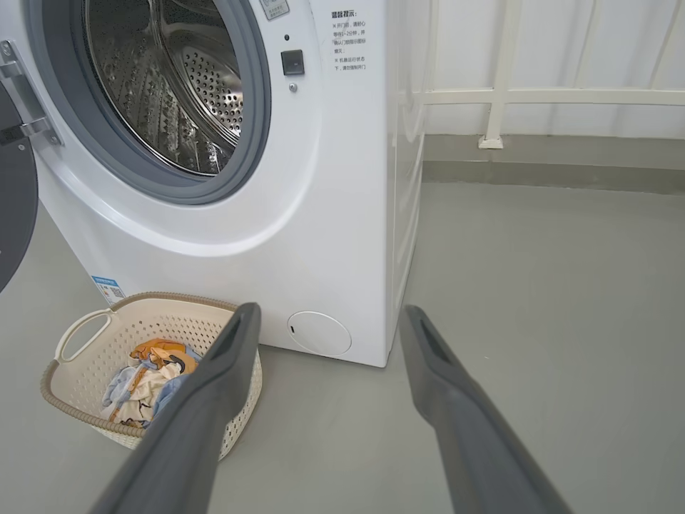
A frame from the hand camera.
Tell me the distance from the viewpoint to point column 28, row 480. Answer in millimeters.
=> 478mm.
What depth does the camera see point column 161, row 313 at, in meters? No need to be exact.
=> 0.60m.
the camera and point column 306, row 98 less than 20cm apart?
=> No.
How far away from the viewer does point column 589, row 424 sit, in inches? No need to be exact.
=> 20in.
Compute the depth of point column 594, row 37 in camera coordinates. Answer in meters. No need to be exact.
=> 0.94m.
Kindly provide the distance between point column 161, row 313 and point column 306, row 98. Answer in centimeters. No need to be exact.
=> 45cm.
